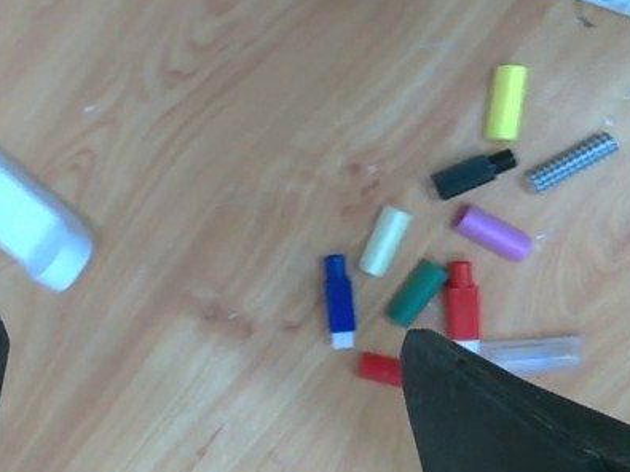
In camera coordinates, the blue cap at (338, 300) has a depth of 30.8 centimeters.
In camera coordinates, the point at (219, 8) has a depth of 31.0 centimeters.
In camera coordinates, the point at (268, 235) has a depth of 31.9 centimeters.
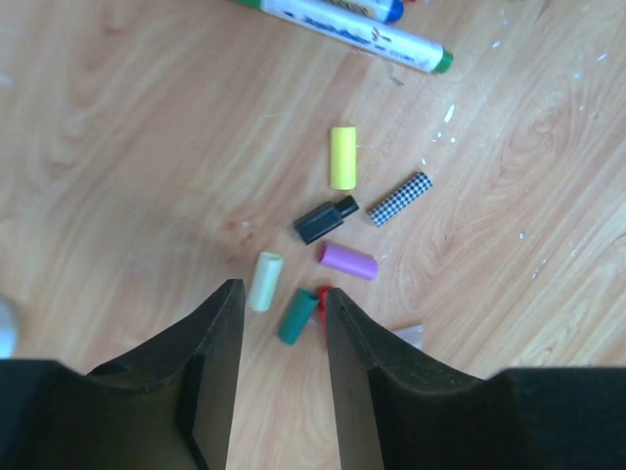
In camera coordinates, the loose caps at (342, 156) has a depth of 20.9 centimeters.
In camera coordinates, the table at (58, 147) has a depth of 20.3 centimeters.
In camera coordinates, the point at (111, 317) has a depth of 22.7 centimeters.
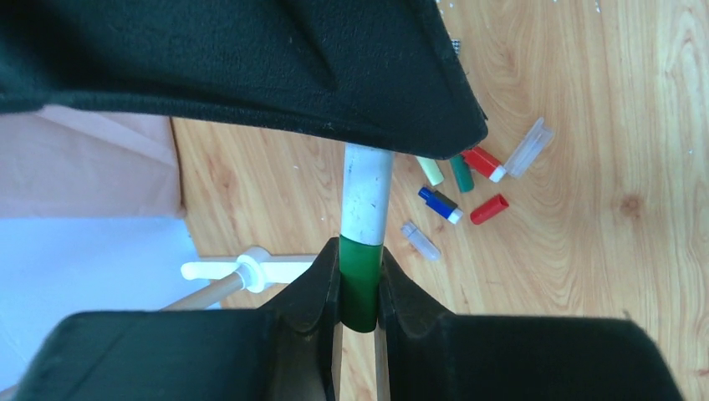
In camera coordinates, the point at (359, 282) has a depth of 9.9 centimeters.
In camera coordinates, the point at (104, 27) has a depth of 5.9 centimeters.
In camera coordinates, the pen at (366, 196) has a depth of 8.9 centimeters.
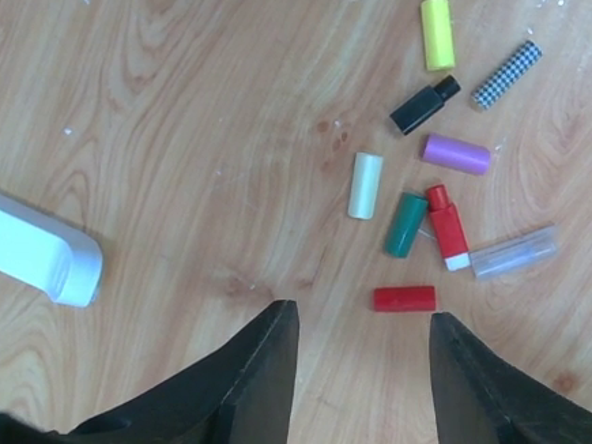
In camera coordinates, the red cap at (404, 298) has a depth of 28.2 centimeters.
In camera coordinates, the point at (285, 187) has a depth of 29.2 centimeters.
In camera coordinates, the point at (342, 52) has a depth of 27.8 centimeters.
